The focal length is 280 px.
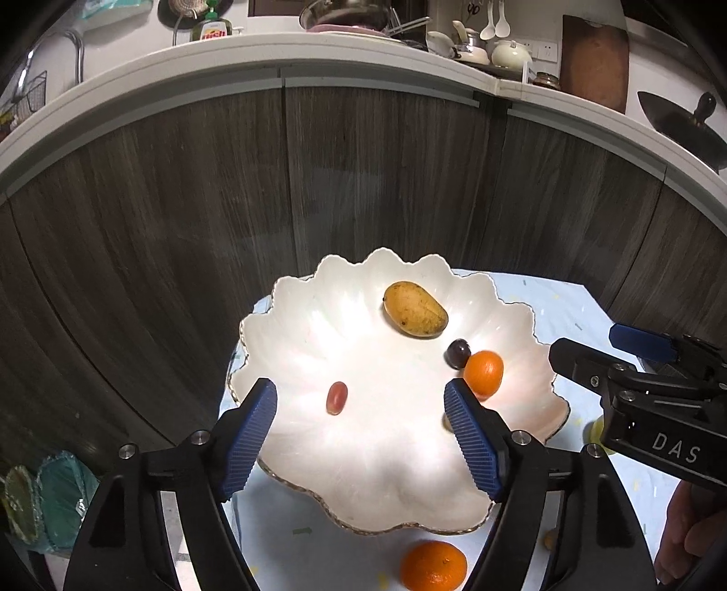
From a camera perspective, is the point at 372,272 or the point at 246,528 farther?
the point at 372,272

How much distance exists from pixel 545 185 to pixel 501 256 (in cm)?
20.5

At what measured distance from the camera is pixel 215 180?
282 millimetres

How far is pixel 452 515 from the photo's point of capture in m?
0.132

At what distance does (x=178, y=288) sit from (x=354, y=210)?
0.962 ft

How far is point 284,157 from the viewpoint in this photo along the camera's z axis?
31.4 centimetres

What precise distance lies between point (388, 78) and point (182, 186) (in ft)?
1.055

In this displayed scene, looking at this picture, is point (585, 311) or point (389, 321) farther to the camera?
point (585, 311)

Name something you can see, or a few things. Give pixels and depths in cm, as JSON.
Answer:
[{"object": "dark grape", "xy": [458, 353], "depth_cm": 26.3}, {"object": "white scalloped plate", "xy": [318, 318], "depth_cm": 28.8}, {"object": "yellow mango", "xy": [415, 308], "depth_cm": 28.5}]

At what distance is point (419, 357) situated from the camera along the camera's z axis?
0.284 metres

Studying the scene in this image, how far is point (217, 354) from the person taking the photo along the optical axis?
439mm

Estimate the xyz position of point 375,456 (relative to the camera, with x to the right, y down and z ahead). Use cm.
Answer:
(1.3, 11.9, 20.4)

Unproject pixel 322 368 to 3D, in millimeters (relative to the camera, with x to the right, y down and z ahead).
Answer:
(-36, 58, 268)

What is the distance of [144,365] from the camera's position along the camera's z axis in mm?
358

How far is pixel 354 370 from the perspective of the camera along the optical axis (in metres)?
0.270

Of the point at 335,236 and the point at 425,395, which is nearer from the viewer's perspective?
the point at 425,395

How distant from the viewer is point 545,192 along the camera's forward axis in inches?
16.69

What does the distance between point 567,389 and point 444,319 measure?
0.178 meters
